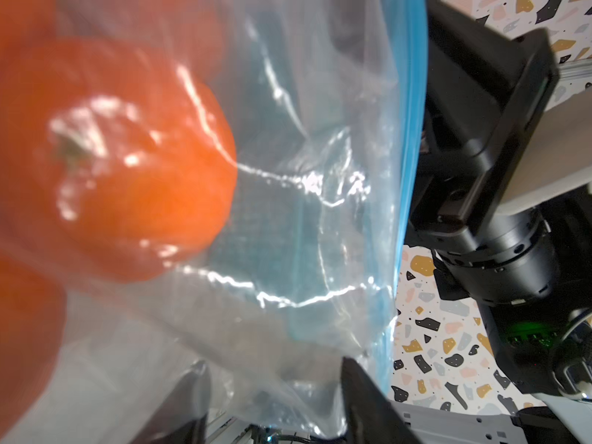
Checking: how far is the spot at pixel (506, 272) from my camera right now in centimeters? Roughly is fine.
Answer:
14 centimetres
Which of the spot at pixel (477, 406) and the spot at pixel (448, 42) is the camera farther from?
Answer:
the spot at pixel (477, 406)
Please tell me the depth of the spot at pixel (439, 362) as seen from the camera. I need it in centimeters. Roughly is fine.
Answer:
67 centimetres
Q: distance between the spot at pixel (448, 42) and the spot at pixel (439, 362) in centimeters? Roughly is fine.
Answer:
77 centimetres
